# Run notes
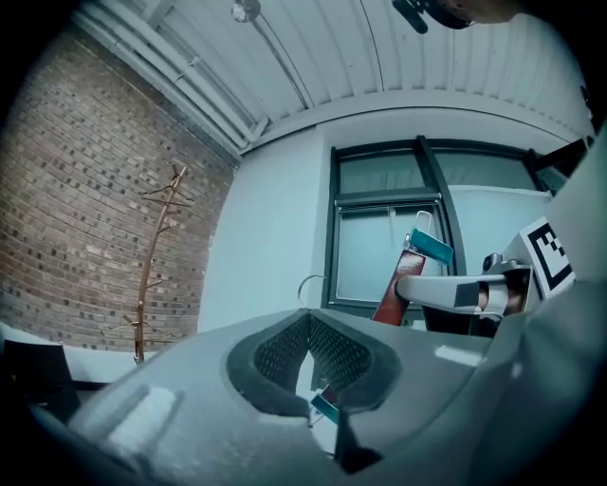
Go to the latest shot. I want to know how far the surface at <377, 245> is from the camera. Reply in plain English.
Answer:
Looks like 987 millimeters.
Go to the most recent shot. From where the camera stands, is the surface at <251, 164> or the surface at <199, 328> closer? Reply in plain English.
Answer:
The surface at <199, 328>.
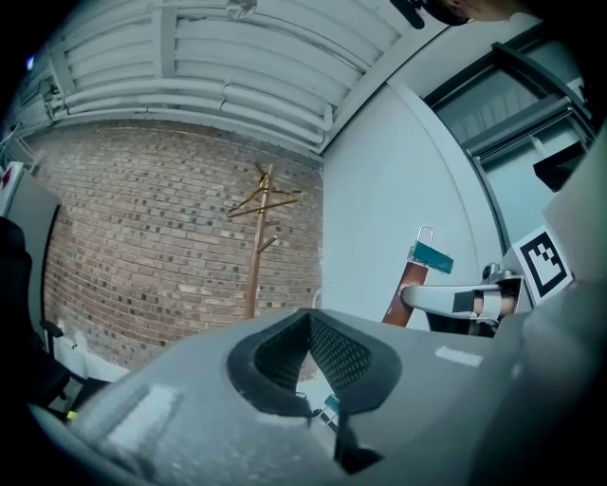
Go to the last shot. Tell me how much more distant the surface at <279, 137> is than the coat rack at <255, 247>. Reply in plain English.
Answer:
About 686 millimeters.
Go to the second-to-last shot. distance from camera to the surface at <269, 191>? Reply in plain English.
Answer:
Depth: 1159 millimeters.
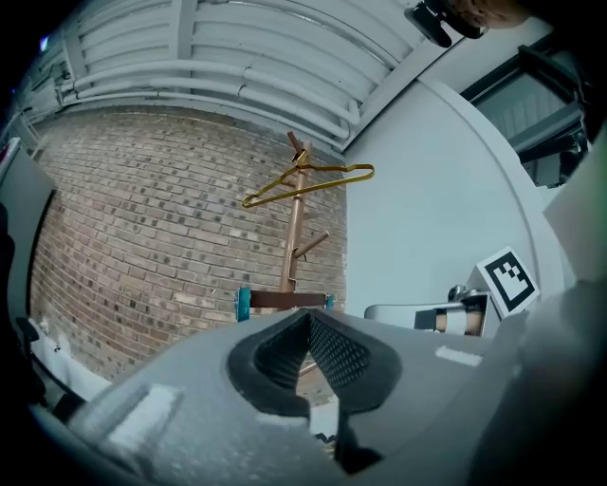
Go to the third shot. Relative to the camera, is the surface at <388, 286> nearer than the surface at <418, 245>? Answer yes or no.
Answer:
No
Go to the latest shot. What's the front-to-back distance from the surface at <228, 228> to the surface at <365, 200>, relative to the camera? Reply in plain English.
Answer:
Just about 257 millimeters.
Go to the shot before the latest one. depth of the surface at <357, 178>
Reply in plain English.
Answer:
975 millimeters, roughly.
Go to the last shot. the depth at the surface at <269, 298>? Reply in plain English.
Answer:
Close to 243 millimeters.
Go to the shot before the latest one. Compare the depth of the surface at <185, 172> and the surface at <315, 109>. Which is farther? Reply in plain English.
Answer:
The surface at <315, 109> is deeper.
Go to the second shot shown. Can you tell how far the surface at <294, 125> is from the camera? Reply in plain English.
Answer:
Approximately 1041 millimeters.
